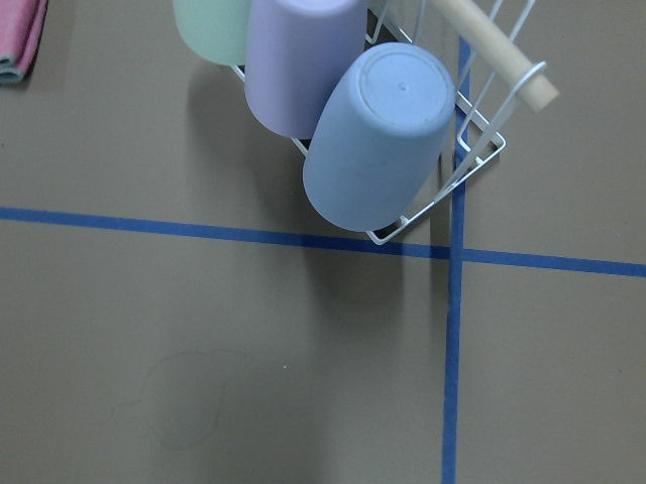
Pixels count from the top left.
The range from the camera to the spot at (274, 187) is 38.2 centimeters.
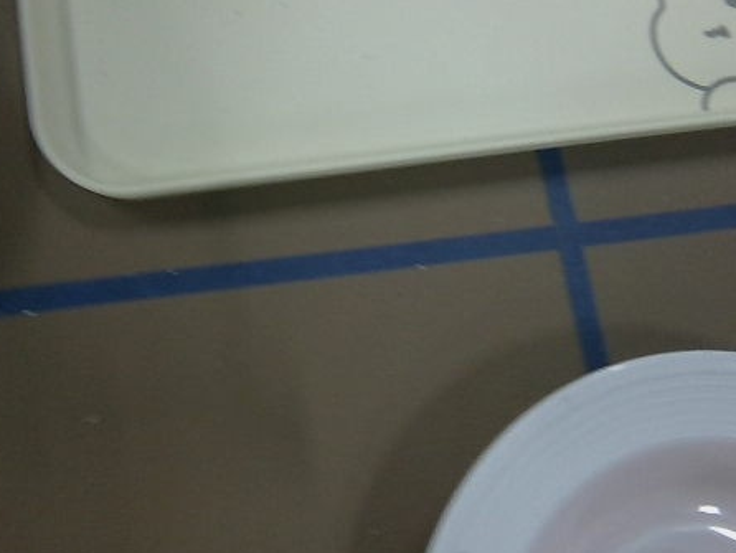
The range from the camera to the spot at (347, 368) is 30.3 centimeters.
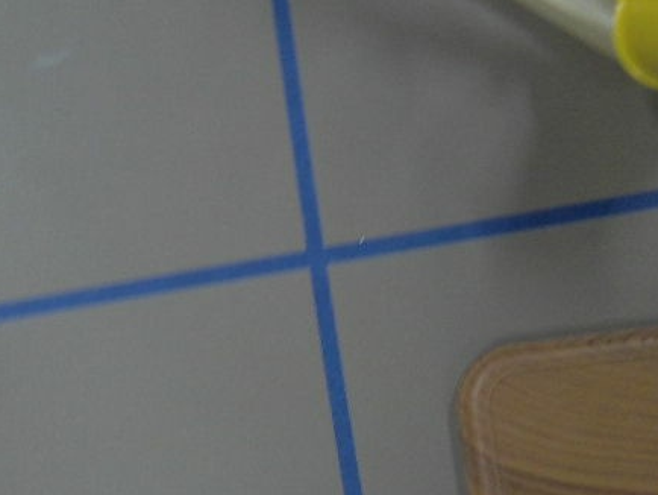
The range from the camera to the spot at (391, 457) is 38.9 centimeters.
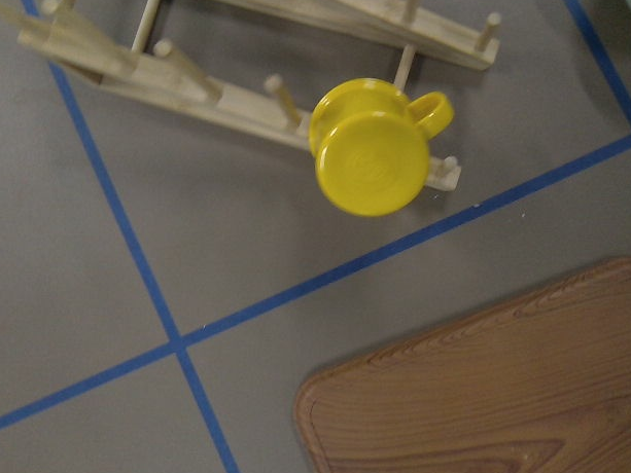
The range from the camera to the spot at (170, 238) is 38.7 centimeters.
